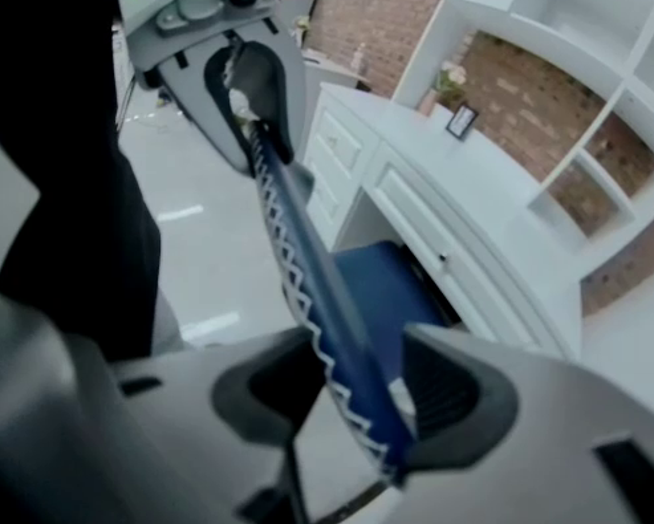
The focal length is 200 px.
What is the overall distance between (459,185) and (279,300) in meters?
0.826

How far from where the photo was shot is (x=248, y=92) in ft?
0.440

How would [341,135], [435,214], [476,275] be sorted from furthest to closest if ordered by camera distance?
[341,135] → [435,214] → [476,275]

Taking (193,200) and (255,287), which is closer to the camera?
(255,287)

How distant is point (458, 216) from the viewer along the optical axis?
0.315 metres

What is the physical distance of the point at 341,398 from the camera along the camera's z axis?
0.083m

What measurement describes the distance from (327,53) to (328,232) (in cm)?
197.5

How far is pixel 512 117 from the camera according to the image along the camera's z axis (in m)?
0.470

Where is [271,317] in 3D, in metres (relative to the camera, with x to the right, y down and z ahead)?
(-0.241, 0.240, 0.864)

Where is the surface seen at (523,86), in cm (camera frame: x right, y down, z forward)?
(78.6, -70.5, 36.6)

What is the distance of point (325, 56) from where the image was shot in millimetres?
1315

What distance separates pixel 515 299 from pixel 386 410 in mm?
351

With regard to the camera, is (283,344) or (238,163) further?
(238,163)

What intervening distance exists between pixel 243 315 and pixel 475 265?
84.6 cm

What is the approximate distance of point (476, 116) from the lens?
1.788ft

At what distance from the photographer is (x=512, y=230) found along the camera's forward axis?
317mm

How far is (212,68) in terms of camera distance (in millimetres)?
89

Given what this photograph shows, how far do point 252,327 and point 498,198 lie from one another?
0.977 metres

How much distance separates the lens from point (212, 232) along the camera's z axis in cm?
98.6

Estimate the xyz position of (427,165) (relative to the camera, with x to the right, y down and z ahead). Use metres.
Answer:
(0.219, -0.212, 0.366)

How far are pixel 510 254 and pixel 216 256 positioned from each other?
108.2cm

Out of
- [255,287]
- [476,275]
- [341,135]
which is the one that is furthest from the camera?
[255,287]

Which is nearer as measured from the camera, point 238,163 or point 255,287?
point 238,163
